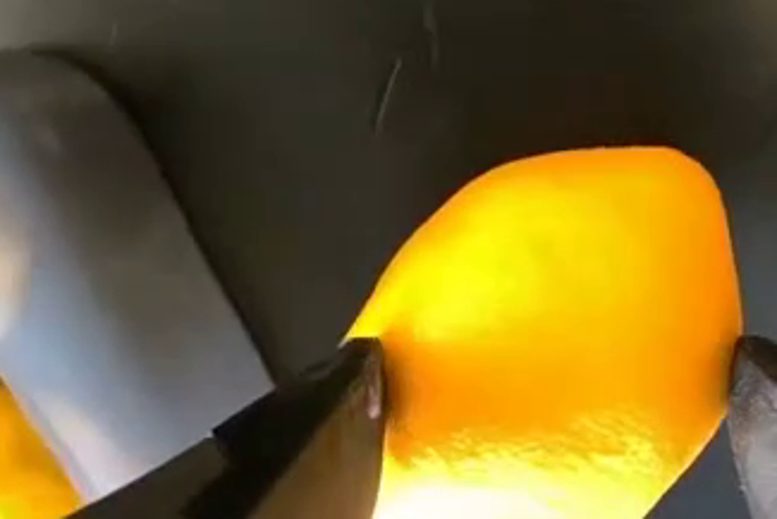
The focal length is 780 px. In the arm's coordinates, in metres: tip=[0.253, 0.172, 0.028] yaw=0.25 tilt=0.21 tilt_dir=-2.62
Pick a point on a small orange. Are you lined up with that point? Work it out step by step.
Small orange: at (548, 357)
Spot straight below the gripper: (567, 379)
Gap right in the image ≈ -0.002 m
Gap up in the image ≈ 0.010 m
Image right, in the arm's axes = (cos(yaw), sin(yaw)) = (cos(0.25), sin(0.25)) = (0.969, 0.247)
Image up, in the arm's axes = (-sin(yaw), cos(yaw)) = (-0.247, 0.969)
Move = gap right * image right + gap up * image up = -0.002 * (0.969, 0.247) + 0.010 * (-0.247, 0.969) = (-0.004, 0.009) m
New position = tip + move = (0.253, 0.172) + (-0.004, 0.009) = (0.249, 0.181) m
Distance to move = sqrt((-0.004)^2 + 0.009^2) = 0.010 m
Lined up (within 0.02 m)? 0.010 < 0.02, so yes
